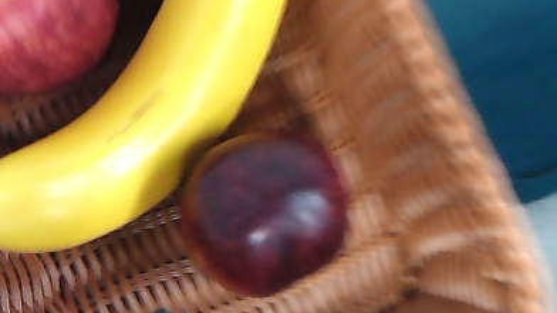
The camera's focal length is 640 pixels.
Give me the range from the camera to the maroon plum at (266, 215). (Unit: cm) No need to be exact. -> 21 cm
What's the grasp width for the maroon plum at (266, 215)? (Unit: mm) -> 59 mm
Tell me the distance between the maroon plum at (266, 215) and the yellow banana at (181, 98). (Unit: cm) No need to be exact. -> 6 cm
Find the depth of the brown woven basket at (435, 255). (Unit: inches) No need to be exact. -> 10 in
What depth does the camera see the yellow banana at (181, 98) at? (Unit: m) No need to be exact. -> 0.24 m
